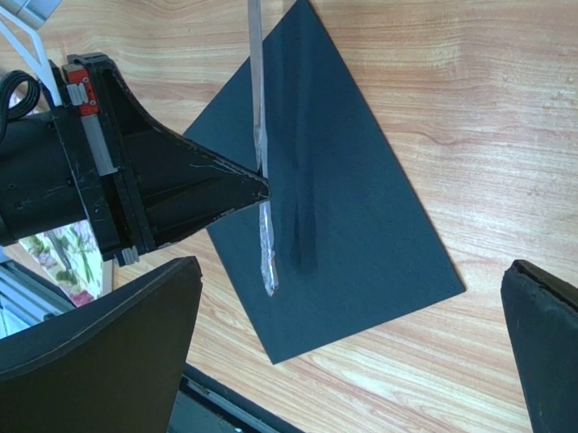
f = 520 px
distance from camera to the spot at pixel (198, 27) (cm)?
38.9cm
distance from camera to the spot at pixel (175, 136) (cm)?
28.3cm
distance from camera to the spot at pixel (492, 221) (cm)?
26.1cm
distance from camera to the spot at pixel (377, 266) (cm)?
32.4cm
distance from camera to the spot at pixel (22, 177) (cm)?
24.6cm
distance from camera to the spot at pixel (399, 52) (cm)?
27.5cm
